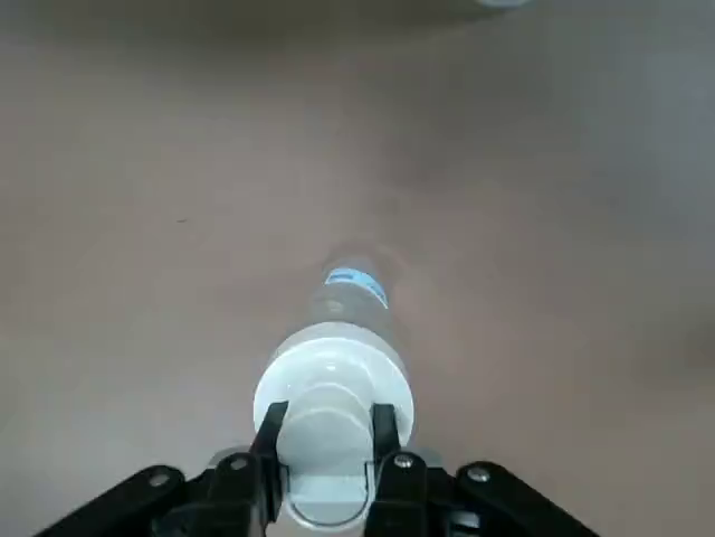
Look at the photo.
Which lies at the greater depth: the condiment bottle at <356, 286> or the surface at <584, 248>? surface at <584, 248>
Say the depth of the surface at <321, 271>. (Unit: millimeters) 382
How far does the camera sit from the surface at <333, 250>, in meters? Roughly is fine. 0.38
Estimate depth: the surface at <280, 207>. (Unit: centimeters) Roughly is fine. 37
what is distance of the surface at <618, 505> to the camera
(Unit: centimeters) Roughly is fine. 41
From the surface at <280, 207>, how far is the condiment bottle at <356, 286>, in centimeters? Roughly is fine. 14
